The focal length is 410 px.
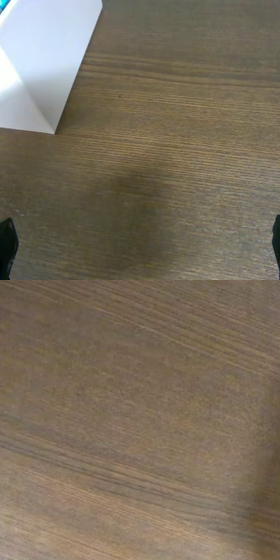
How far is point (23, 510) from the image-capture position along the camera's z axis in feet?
1.391

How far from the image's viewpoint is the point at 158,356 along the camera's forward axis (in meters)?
0.440

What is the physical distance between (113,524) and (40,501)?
79mm

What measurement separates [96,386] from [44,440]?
0.259ft

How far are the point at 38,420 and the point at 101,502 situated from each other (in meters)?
0.109

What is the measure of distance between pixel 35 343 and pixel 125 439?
14.0cm

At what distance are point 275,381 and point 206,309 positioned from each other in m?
0.105

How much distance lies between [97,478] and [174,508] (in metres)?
0.087

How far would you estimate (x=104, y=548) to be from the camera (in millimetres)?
420

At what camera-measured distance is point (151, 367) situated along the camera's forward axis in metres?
0.438

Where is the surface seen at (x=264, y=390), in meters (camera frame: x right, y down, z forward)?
(0.130, -0.031, 0.436)

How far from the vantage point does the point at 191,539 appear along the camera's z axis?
421 mm

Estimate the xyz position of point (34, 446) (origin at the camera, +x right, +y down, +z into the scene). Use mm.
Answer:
(-111, 29, 430)

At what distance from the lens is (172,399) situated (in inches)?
17.13

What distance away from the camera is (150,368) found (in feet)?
1.438

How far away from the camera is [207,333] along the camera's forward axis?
44.2cm

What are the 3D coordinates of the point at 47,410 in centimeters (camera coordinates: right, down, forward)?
(-9.8, -1.0, 43.4)

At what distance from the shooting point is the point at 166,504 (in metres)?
0.424
